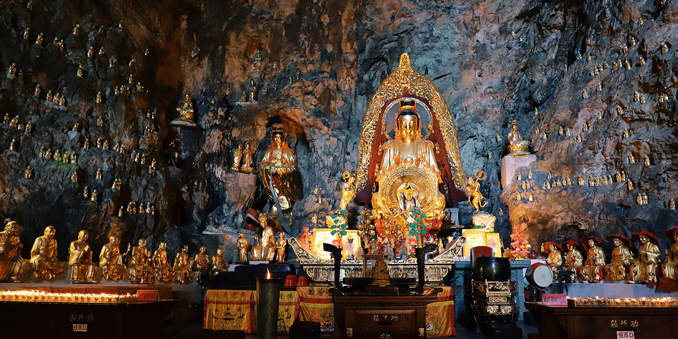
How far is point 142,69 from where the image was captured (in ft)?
42.4

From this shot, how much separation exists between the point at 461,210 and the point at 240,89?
7.80 metres

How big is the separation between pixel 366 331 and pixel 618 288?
21.2ft

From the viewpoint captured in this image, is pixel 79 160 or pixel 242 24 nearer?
pixel 79 160

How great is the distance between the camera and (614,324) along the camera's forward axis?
3848 mm

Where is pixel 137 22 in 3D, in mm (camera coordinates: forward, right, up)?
(12867, -5582, 4079)

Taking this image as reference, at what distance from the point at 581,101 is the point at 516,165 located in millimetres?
2405

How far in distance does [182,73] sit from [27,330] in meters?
11.9

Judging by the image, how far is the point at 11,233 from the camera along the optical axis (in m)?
7.74

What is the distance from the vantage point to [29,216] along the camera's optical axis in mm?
9078

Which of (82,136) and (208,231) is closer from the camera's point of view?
(82,136)

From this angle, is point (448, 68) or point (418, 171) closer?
point (418, 171)

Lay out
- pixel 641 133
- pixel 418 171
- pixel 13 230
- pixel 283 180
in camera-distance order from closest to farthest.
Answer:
pixel 13 230, pixel 641 133, pixel 418 171, pixel 283 180

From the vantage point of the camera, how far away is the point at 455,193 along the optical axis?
11945mm

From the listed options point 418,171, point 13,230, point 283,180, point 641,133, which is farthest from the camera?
point 283,180

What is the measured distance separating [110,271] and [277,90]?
24.7 ft

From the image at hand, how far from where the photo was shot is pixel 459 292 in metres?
7.70

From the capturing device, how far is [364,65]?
1530 centimetres

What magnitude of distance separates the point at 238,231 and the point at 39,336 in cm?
964

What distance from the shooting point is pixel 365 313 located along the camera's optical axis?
4.03m

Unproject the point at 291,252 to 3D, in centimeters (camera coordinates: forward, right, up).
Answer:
(1307, -134, -235)

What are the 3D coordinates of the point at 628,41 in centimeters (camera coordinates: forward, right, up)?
(1048, 654, 289)

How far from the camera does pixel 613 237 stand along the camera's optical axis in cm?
920
